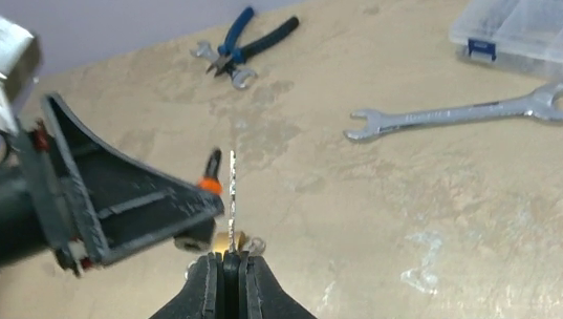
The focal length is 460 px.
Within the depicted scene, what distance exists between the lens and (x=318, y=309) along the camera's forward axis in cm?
41.4

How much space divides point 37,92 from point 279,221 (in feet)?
2.204

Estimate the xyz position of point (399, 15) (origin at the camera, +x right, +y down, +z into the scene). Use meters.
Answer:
(0.152, -0.187, 0.613)

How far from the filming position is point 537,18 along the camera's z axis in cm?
47.5

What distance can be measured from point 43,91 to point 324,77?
0.608 metres

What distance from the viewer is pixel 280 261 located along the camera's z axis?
0.457 meters

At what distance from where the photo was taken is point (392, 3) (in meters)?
0.634

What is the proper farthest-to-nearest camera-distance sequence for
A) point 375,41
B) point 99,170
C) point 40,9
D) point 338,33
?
point 40,9 > point 338,33 > point 375,41 > point 99,170

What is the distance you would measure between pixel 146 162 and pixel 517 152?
44.9 centimetres

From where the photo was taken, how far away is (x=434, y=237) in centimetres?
41.6

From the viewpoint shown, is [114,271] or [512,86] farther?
[114,271]

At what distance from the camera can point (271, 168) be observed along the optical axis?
53.6 cm

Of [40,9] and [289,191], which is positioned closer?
[289,191]

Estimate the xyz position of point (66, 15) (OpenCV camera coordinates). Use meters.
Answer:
(-0.392, -0.263, 0.802)

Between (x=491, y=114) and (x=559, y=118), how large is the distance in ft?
0.185

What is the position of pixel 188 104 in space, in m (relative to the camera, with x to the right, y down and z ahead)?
(-0.140, -0.082, 0.671)

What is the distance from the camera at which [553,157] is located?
0.423m

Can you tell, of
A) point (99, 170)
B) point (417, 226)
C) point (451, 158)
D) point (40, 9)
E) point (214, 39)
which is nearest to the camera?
point (99, 170)

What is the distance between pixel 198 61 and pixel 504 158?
473 millimetres

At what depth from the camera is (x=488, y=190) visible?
426 mm

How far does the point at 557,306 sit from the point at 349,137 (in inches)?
9.86

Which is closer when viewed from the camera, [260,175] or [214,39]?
[260,175]

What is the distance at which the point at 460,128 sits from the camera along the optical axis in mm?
476
